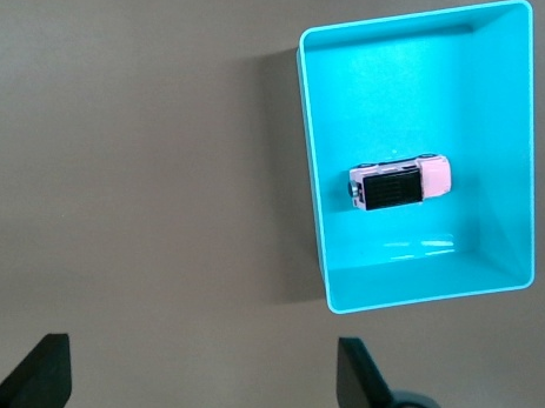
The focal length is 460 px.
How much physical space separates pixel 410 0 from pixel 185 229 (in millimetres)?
407

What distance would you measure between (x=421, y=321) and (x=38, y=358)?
24.33 inches

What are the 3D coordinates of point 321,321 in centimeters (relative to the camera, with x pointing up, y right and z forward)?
(-16.5, 6.8, 65.5)

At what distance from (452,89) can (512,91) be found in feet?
0.271

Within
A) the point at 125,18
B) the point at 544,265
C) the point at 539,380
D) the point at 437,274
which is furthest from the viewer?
the point at 539,380

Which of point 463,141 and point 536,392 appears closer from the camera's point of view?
point 463,141

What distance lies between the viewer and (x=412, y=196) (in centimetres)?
56.8

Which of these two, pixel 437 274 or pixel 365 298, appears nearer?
pixel 365 298

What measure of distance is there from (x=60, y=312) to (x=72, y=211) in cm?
14.8

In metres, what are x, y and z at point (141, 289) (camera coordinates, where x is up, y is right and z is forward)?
(-0.118, -0.180, 0.622)

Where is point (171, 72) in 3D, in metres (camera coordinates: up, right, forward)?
(0.165, -0.127, 0.555)

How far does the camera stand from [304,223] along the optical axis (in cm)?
61.9

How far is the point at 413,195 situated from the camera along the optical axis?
0.568 meters

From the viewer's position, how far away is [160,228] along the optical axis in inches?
23.75

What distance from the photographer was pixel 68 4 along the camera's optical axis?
525 mm

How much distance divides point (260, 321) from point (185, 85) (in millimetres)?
339

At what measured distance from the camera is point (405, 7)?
0.560 m

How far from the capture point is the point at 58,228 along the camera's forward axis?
0.591m

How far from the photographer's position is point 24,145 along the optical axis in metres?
0.561

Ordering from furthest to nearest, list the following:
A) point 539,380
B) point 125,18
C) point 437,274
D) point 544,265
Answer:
point 539,380 > point 544,265 > point 437,274 > point 125,18

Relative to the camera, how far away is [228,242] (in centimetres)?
61.6

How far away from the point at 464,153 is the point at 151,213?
1.369 ft

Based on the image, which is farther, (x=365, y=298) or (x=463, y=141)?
(x=463, y=141)
